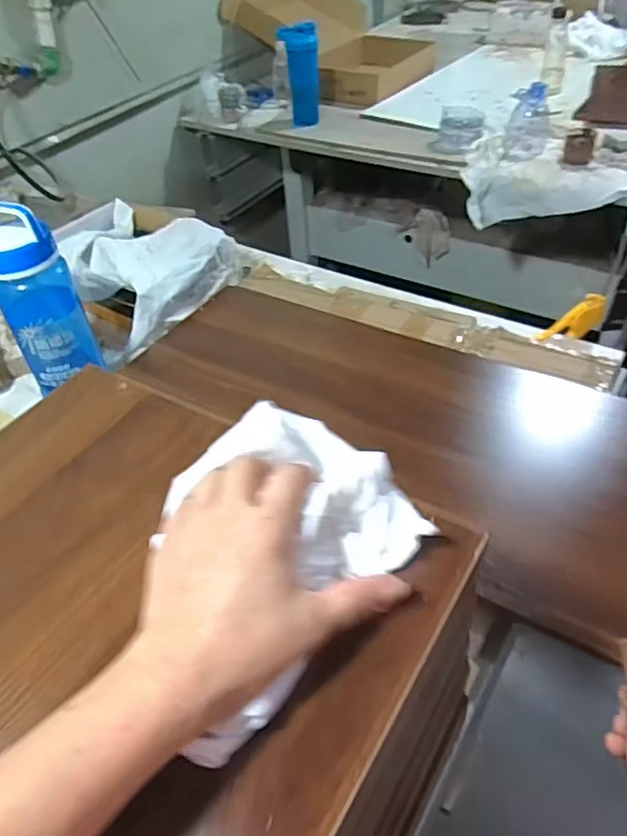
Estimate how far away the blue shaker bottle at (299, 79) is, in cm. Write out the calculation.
Opposite edges: (295, 23), (315, 125)
Real size across the view: about 26.9 cm
Apparent size = sqrt((315 - 295)^2 + (125 - 23)^2) = 104 px
Focal length: about 600 px
Depth = focal length * real size / apparent size = 600 * 26.9 / 104 = 155.2 cm
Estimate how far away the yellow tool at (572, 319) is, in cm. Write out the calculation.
Opposite edges: (542, 341), (600, 294)
Real size across the view: about 11.5 cm
Apparent size = sqrt((600 - 542)^2 + (341 - 294)^2) = 75 px
Depth = focal length * real size / apparent size = 600 * 11.5 / 75 = 92.0 cm
